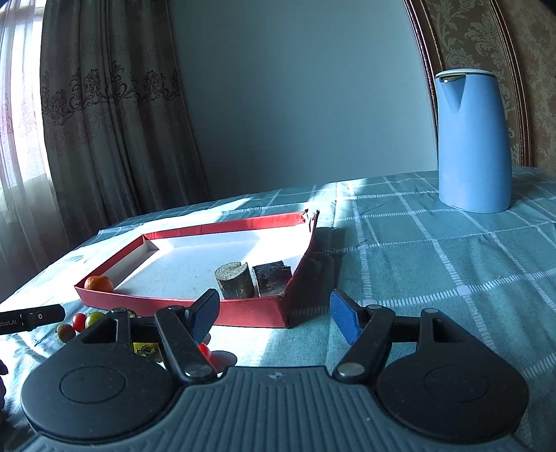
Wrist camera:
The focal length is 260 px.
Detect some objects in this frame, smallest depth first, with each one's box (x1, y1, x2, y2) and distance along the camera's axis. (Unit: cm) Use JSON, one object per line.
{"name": "brown round fruit", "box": [56, 323, 76, 344], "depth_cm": 21.3}
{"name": "red cherry tomato", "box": [72, 313, 86, 333], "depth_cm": 23.5}
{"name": "wooden log piece", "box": [253, 261, 292, 297], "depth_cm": 23.8}
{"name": "wooden log piece", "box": [215, 262, 255, 299], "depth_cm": 24.3}
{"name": "orange fruit", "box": [84, 275, 114, 292], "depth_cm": 29.5}
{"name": "blue thermal jug", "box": [435, 69, 512, 213], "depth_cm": 30.2}
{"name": "red and white box", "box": [75, 210, 319, 328], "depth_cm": 36.3}
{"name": "gray curtain", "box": [40, 0, 208, 246], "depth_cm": 99.4}

